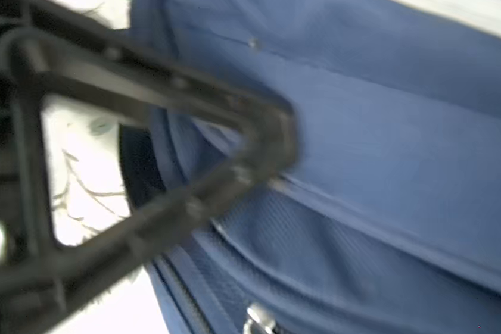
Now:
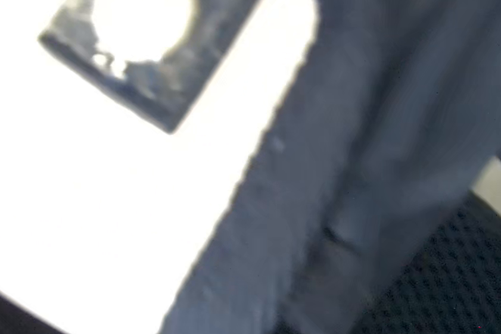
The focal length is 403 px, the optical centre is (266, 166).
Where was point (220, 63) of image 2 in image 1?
out of view
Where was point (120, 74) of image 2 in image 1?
out of view
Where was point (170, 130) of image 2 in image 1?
out of view
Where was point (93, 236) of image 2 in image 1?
out of view
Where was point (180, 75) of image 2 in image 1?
out of view
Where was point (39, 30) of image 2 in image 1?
out of view
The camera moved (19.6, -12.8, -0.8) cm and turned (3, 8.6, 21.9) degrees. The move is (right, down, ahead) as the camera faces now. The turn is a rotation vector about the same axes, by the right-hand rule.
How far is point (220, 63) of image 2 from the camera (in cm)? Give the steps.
Match in image 1: out of view, so can't triangulate
Depth ≈ 6.8 cm
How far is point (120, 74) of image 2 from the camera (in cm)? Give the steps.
Match in image 1: out of view, so can't triangulate
Depth ≈ 6.9 cm
